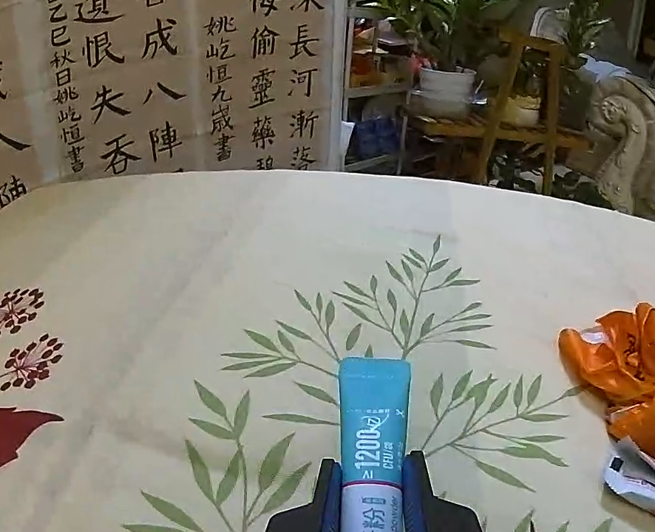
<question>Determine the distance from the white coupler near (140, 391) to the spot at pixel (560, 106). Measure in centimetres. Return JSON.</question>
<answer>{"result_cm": null}</answer>
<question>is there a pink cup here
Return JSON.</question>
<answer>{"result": false}</answer>
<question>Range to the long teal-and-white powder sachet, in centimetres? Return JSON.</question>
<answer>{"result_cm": 11.5}</answer>
